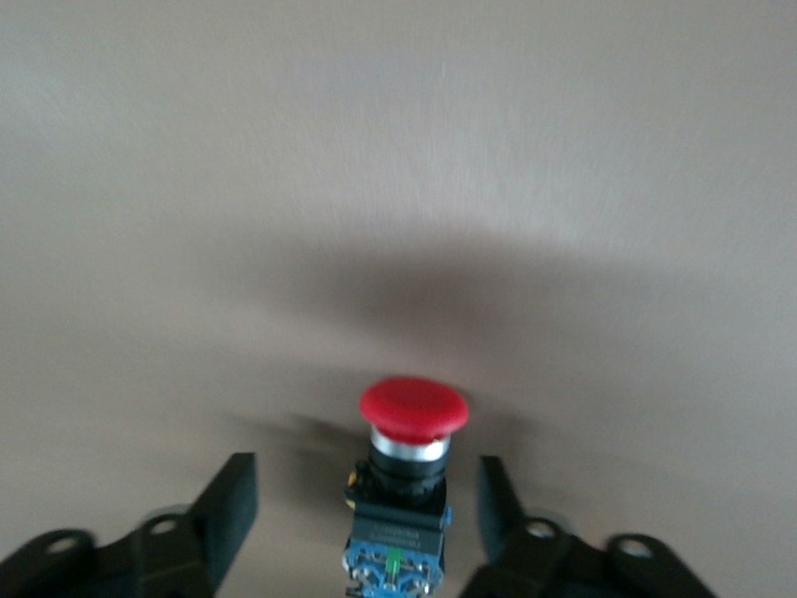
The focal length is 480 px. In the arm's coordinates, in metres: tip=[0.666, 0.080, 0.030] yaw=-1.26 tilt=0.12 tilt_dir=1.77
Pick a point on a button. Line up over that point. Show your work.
Button: at (411, 480)
Spot straight below the gripper: (373, 466)
Offset right in the image ≈ 0.014 m
Offset up in the image ≈ -0.003 m
Image right, in the arm's axes = (cos(yaw), sin(yaw)) = (cos(-1.26), sin(-1.26)) = (0.306, -0.952)
Image up, in the arm's axes = (-sin(yaw), cos(yaw)) = (0.952, 0.306)
Move = offset right × image right + offset up × image up = 0.014 × (0.306, -0.952) + (-0.003) × (0.952, 0.306) = (0.001, -0.014) m
New position = tip + move = (0.666, 0.080) + (0.001, -0.014) = (0.667, 0.066) m
Length of the move = √(0.001² + (-0.014)²) = 0.014 m
Lined up already (within 0.02 m)? 0.014 < 0.02, so yes
